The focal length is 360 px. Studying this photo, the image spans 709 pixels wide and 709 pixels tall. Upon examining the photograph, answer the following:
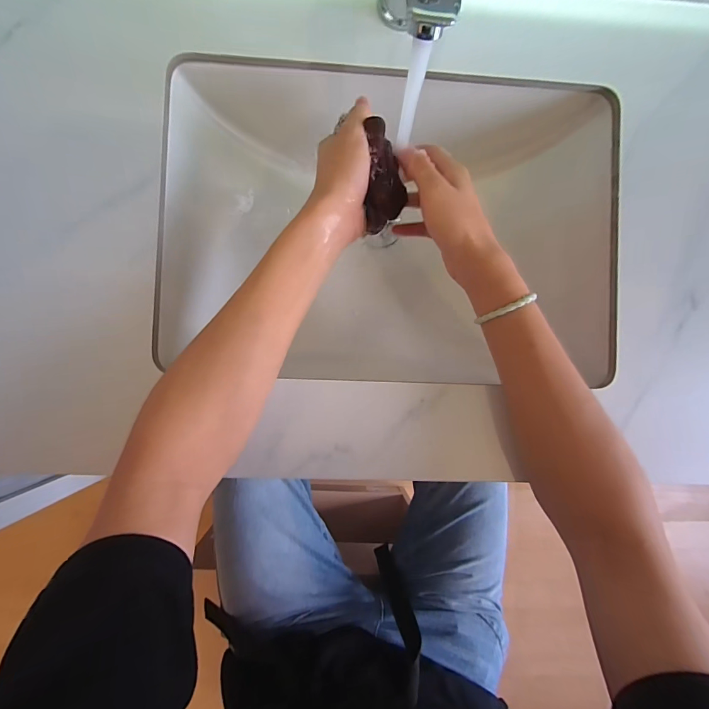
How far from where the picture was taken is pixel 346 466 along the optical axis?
0.337 metres

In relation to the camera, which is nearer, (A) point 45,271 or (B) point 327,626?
(A) point 45,271

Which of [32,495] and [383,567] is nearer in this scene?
[32,495]

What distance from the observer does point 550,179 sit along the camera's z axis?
0.441 meters

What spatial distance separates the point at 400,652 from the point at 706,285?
0.557 metres

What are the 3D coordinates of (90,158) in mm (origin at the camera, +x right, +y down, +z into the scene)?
(-246, -183, 337)

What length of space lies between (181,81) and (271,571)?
628 mm

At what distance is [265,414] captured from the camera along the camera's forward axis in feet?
1.097

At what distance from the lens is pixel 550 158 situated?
0.438 m

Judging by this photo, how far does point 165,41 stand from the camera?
1.105 feet

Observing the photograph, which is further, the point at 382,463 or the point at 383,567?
the point at 383,567

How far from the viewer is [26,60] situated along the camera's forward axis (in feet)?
1.054

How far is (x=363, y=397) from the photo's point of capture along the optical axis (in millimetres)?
345

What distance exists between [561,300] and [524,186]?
160mm

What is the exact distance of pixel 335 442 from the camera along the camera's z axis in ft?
1.113

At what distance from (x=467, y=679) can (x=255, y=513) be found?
0.374m

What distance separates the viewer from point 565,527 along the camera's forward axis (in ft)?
1.007

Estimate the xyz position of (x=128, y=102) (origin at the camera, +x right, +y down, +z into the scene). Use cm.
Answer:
(-21.0, -23.5, 33.7)

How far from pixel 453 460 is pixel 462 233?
0.207 meters

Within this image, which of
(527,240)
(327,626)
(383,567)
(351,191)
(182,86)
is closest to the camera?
(351,191)

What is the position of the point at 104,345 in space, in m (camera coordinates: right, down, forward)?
(-0.236, -0.009, 0.341)

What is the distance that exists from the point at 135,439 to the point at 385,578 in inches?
20.02

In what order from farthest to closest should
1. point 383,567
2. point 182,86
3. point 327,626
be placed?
point 383,567 > point 327,626 > point 182,86
